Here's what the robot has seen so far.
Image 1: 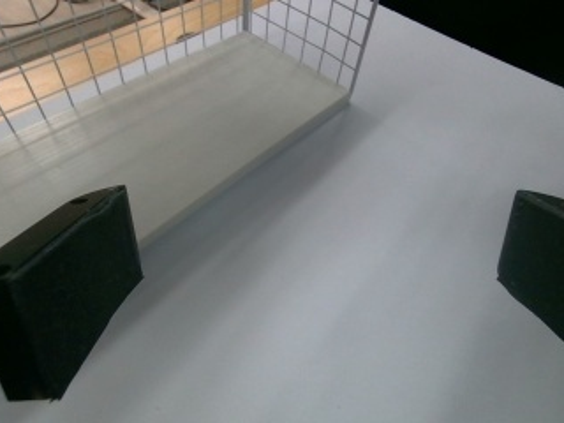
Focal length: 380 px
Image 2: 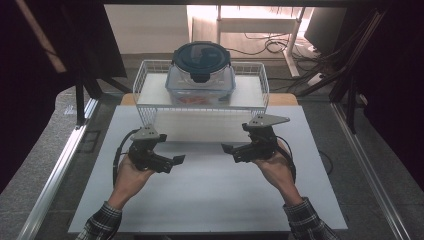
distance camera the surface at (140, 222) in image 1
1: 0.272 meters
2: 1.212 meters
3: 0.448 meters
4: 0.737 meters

1

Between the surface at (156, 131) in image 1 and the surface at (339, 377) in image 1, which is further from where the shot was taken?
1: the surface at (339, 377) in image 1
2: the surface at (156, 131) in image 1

2

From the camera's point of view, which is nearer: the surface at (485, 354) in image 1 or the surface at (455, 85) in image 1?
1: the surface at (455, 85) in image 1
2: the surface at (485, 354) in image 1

2

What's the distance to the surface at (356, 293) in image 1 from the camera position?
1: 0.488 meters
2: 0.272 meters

2

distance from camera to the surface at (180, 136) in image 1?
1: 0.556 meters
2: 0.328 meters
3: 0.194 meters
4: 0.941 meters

2

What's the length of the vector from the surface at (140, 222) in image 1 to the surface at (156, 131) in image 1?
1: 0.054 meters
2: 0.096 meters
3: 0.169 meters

2

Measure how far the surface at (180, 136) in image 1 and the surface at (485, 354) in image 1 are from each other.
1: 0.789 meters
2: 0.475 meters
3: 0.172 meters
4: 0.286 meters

4

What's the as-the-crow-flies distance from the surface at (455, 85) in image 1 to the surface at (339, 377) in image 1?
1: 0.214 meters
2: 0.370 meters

2

